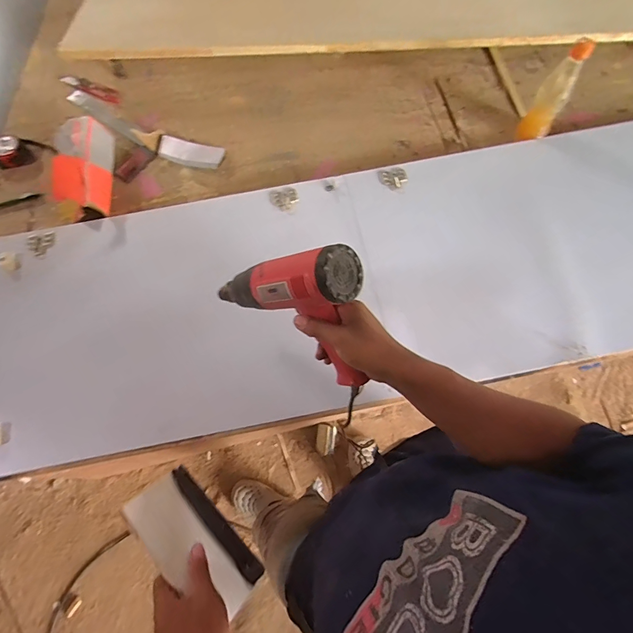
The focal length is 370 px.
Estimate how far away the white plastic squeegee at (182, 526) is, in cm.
54.7
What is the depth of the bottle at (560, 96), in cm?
73.4
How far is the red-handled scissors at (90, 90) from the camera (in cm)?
91.2
